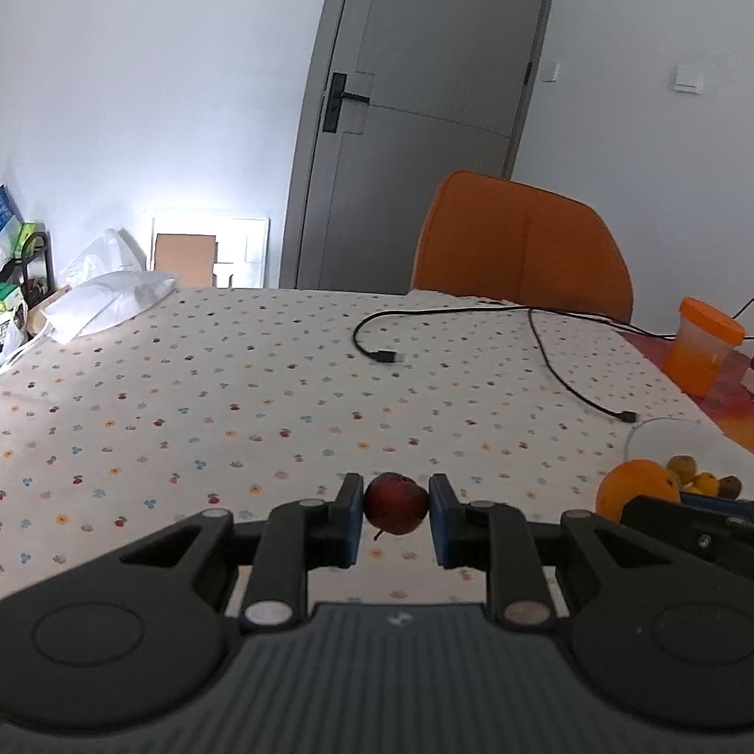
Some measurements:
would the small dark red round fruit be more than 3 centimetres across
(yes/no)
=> no
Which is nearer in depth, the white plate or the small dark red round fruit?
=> small dark red round fruit
